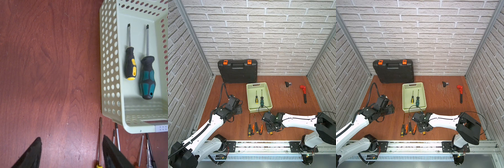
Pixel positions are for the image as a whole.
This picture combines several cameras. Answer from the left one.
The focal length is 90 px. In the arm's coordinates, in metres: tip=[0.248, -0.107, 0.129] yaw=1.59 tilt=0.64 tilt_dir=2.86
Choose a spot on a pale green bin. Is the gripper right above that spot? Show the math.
Pale green bin: at (110, 57)
Where the gripper would land: (60, 118)
Error right in the picture: about 0.096 m
Error up in the picture: about 0.117 m
Picture right, in the arm's axes = (cos(yaw), sin(yaw)) = (cos(1.59), sin(1.59)) = (-0.019, 1.000)
Picture up, in the arm's axes = (-sin(yaw), cos(yaw)) = (-1.000, -0.019)
Move = error right * picture right + error up * picture up = 0.096 * (-0.019, 1.000) + 0.117 * (-1.000, -0.019) = (-0.119, 0.094) m
New position = tip + move = (0.248, -0.107) + (-0.119, 0.094) = (0.129, -0.013) m
Distance to move = sqrt((-0.119)^2 + 0.094^2) = 0.152 m
Lined up (within 0.02 m)? 0.152 >= 0.02, so no
